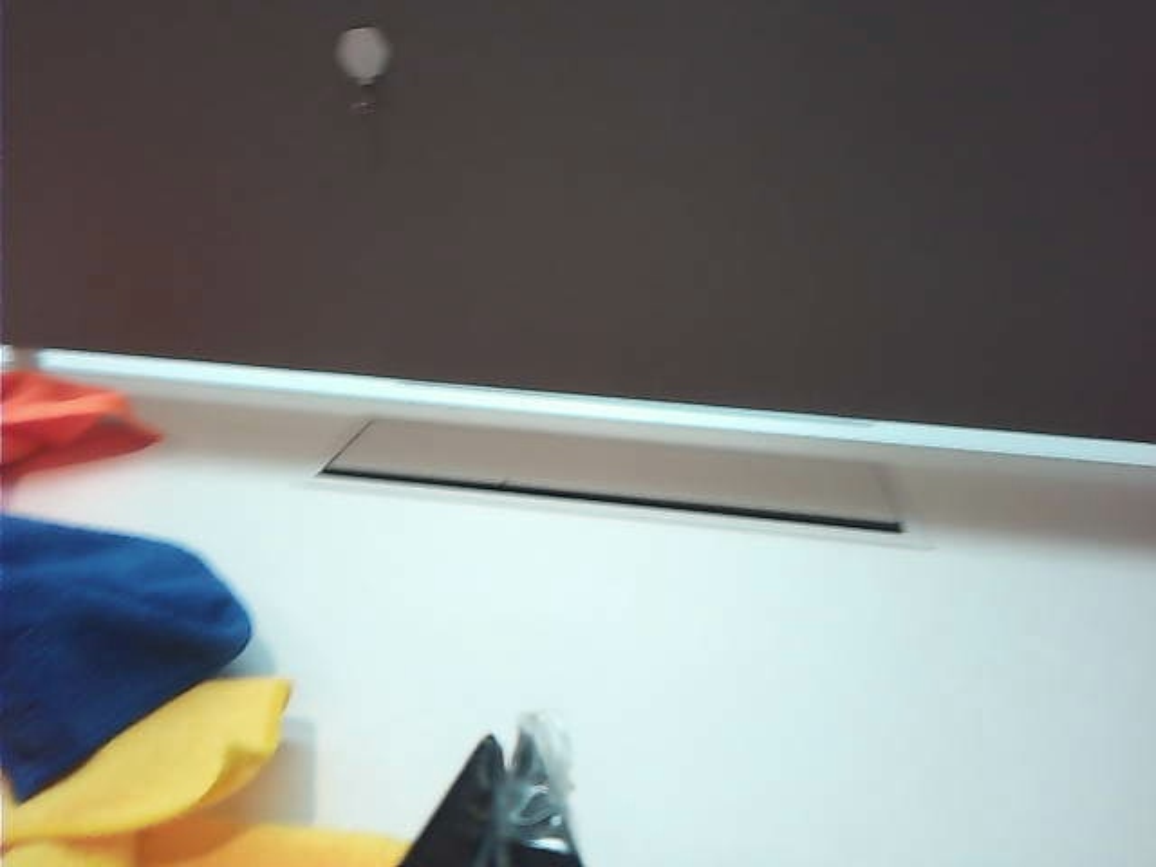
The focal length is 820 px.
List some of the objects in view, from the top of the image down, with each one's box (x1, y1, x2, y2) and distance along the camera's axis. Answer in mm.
- red cloth: [0, 370, 161, 480]; 516 mm
- blue cloth: [0, 515, 251, 800]; 294 mm
- yellow cloth: [4, 677, 406, 867]; 255 mm

